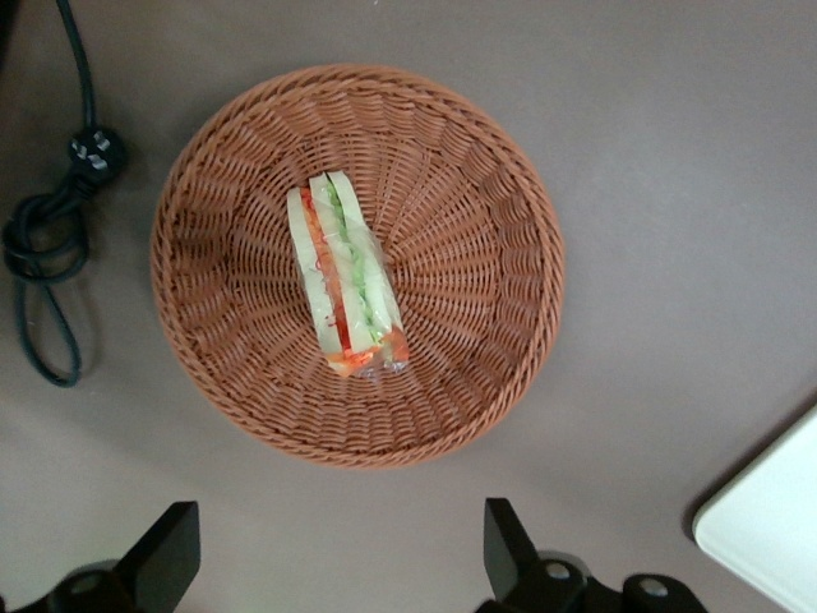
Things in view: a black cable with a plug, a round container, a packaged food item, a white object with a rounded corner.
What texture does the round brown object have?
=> A woven wicker texture
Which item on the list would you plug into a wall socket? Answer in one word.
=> Cable
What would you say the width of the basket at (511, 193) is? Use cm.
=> 29.1 cm
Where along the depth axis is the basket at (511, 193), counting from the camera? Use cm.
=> 34.2 cm
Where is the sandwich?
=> The sandwich is in the round basket.
